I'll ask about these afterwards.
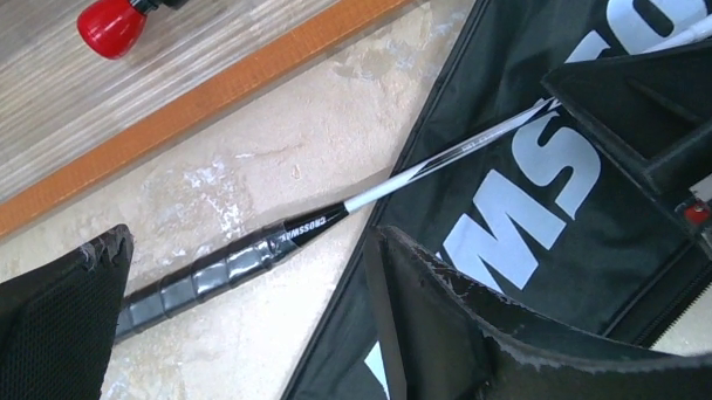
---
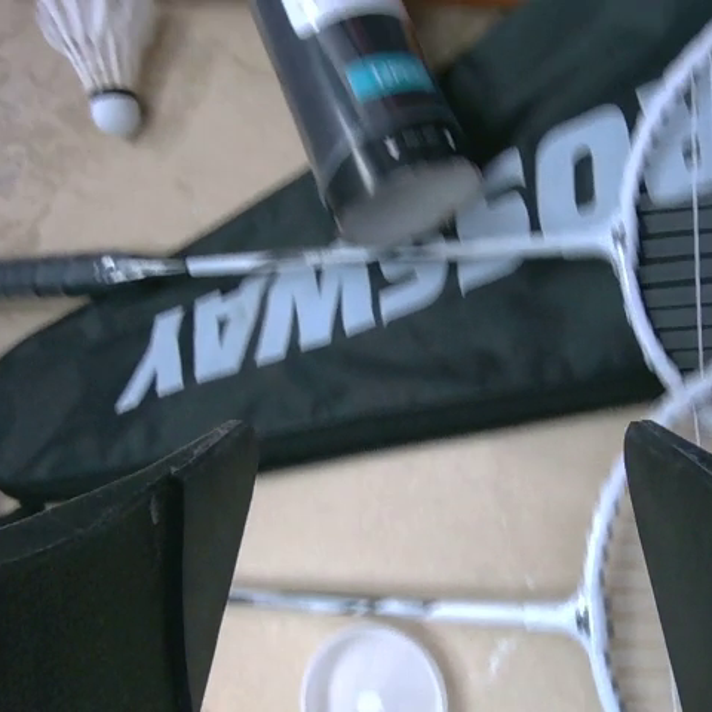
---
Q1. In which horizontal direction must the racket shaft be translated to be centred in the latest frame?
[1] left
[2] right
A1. 1

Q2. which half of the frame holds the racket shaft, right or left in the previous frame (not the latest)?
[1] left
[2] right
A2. 1

